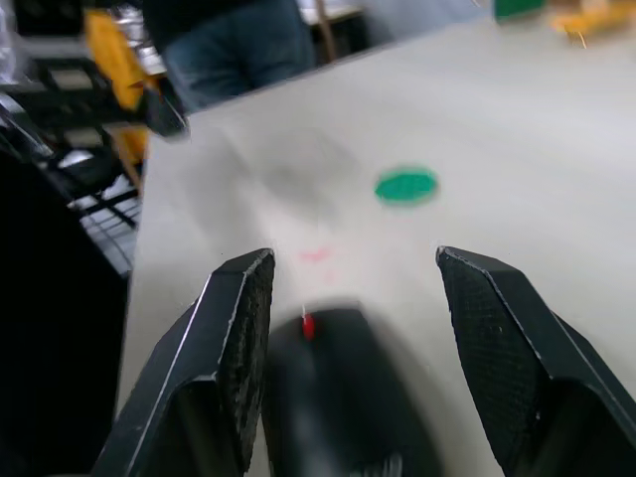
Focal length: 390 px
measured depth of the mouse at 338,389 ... 14.8 centimetres.
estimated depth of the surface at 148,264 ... 30.4 centimetres.
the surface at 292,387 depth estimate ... 15.6 centimetres.
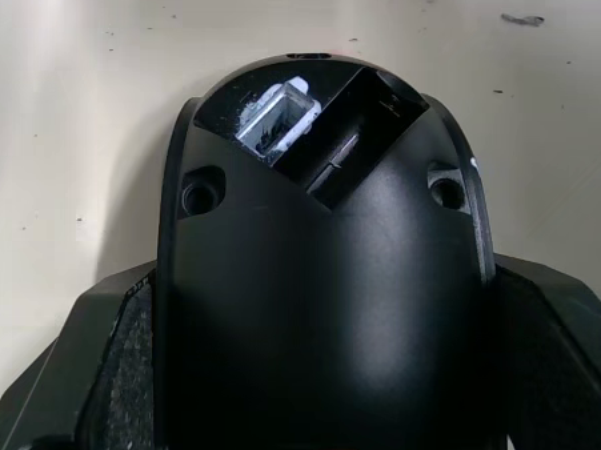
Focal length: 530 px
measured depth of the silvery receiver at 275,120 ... 9.3 centimetres.
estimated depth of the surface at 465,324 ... 8.4 centimetres.
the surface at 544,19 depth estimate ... 12.9 centimetres.
